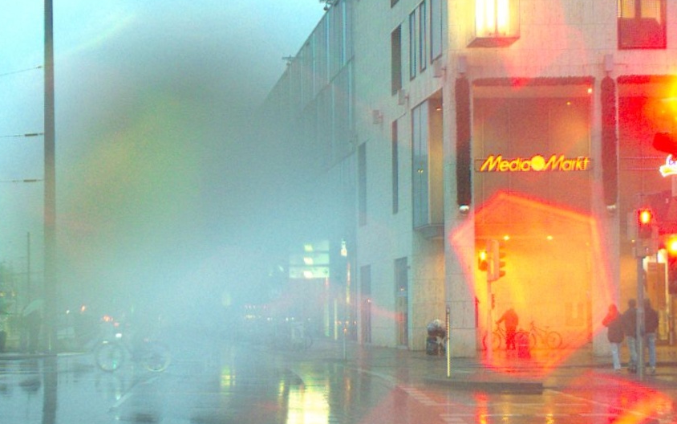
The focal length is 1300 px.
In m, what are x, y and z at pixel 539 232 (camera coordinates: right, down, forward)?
(7.57, 0.76, 50.09)

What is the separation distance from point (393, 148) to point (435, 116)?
5719 millimetres

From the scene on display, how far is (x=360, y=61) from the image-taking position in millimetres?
62823

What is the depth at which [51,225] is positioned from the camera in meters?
45.1

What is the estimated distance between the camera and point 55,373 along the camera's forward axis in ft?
145

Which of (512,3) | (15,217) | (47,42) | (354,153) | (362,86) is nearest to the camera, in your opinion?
(512,3)

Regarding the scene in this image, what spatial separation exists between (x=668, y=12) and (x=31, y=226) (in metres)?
30.3

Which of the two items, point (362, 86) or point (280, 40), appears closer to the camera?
point (280, 40)

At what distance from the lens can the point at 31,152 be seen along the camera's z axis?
39002 millimetres

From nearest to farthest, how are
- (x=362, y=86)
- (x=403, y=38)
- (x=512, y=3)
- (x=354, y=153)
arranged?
(x=512, y=3)
(x=403, y=38)
(x=354, y=153)
(x=362, y=86)

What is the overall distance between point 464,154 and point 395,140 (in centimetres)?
1013

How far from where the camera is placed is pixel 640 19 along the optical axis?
1133cm

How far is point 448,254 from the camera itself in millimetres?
46410

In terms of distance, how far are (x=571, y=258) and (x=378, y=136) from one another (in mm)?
9908

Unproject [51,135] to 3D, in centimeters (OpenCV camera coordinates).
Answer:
(-1007, -260, 4512)

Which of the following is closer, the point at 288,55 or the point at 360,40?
the point at 288,55

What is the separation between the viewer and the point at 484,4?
447 inches

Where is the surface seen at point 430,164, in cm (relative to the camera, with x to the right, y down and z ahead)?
(341, -168, 4933)

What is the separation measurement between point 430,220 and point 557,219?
4766 mm

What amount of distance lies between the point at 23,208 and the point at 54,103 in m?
7.48

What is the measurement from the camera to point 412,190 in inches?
2045

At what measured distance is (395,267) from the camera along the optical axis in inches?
2164

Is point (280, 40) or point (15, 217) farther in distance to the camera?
point (280, 40)
